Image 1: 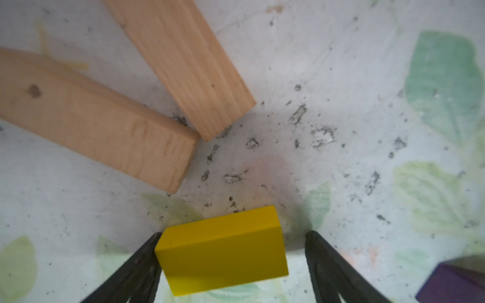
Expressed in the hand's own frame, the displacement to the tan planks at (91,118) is 0.05 m to the left, 0.07 m up and 0.00 m forward.
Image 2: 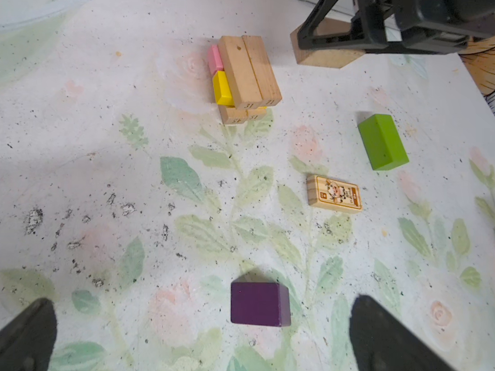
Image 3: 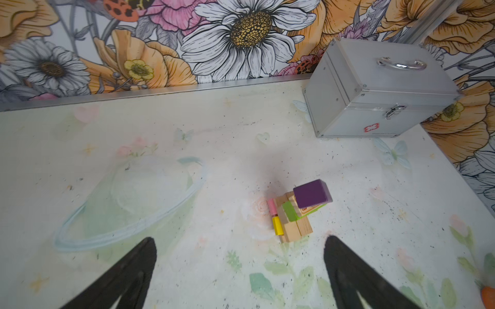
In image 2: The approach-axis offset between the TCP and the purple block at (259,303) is 0.10 m.
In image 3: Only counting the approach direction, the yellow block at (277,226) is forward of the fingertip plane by 0.17 m.
